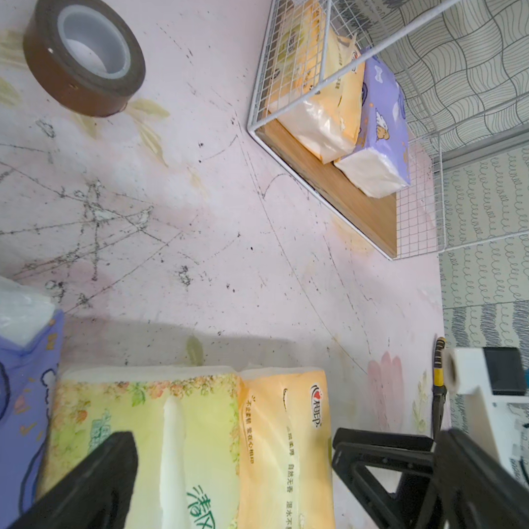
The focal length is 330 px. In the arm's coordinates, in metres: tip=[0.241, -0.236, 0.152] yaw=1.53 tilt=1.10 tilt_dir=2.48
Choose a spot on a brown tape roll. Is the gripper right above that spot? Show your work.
Brown tape roll: at (80, 45)
Where the gripper would land: (144, 428)
Error right in the picture ≈ -0.051 m
Error up in the picture ≈ 0.191 m
Picture right, in the arm's axes = (cos(yaw), sin(yaw)) = (cos(1.53), sin(1.53)) = (0.041, 0.999)
Picture up, in the arm's axes = (-sin(yaw), cos(yaw)) = (-0.999, 0.041)
Move = error right × picture right + error up × picture up = -0.051 × (0.041, 0.999) + 0.191 × (-0.999, 0.041) = (-0.193, -0.043) m
New position = tip + move = (0.241, -0.236) + (-0.193, -0.043) = (0.048, -0.279) m
Length of the move = √((-0.193)² + (-0.043)²) = 0.198 m
Lined up (within 0.02 m)? 0.198 ≥ 0.02, so no
